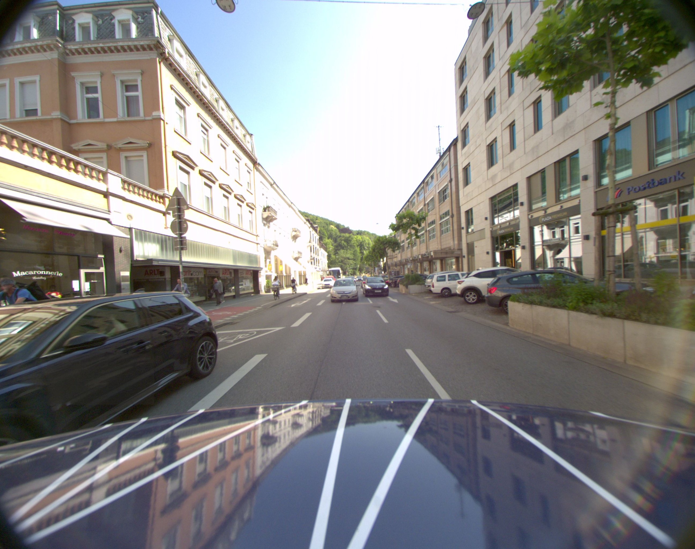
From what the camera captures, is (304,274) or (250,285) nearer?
(250,285)

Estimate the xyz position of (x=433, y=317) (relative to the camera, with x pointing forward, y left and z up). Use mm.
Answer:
(9577, -3317, -1582)

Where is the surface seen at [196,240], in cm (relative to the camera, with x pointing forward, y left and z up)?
(1577, 982, 236)

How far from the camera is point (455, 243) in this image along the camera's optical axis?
30.0 m

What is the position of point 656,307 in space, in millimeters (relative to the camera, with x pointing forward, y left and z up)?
(3637, -4586, -449)

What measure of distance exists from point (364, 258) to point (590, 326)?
63.1m

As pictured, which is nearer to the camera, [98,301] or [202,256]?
[98,301]

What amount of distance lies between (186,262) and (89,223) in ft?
17.6

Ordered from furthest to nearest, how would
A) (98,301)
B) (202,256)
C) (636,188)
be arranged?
(202,256) → (636,188) → (98,301)

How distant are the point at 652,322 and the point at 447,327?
4374mm

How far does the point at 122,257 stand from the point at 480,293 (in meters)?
16.2

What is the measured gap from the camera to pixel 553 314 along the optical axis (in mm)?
5349

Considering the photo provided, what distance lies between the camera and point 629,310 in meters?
3.93

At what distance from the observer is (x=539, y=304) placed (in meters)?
5.89

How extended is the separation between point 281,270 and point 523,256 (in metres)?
28.7

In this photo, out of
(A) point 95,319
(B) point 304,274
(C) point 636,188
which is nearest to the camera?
(A) point 95,319

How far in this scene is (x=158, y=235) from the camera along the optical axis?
12696 mm

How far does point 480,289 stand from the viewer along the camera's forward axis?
11.1 metres

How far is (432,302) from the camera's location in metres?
14.2

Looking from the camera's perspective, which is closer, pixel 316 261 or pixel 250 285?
pixel 250 285

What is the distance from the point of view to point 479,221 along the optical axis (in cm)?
2500

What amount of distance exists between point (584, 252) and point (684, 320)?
45.0 feet

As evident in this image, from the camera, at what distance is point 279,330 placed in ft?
27.0
